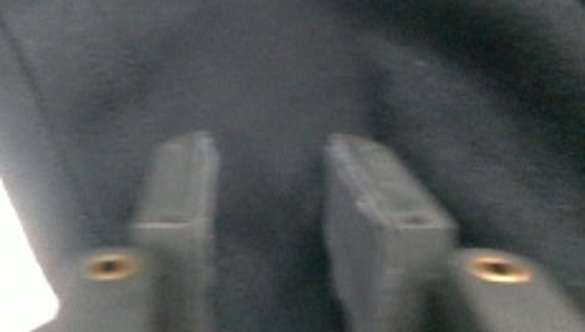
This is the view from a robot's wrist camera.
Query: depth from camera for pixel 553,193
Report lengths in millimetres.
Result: That's 128 mm.
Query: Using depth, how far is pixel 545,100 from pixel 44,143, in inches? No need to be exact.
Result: ~5 in
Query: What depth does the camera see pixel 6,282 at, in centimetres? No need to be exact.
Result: Depth: 10 cm.
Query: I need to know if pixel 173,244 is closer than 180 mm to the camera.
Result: yes
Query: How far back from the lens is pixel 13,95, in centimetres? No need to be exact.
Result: Roughly 13 cm from the viewpoint.
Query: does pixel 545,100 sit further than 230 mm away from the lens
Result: no
